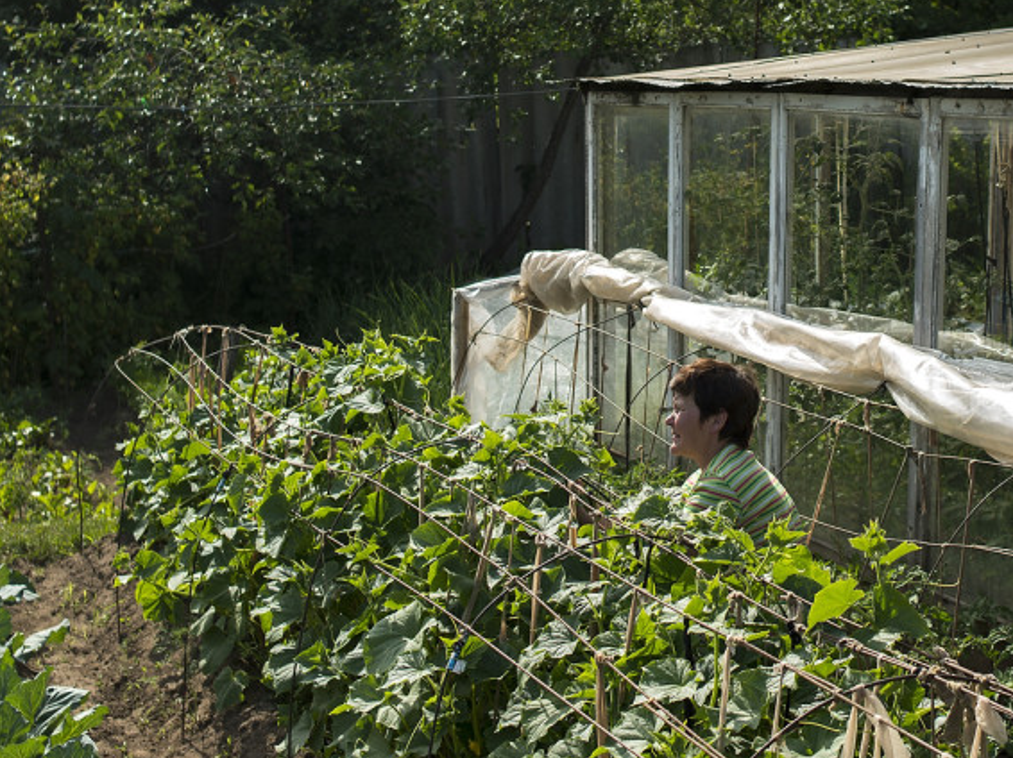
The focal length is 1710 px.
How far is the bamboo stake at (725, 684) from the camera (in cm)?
331.8
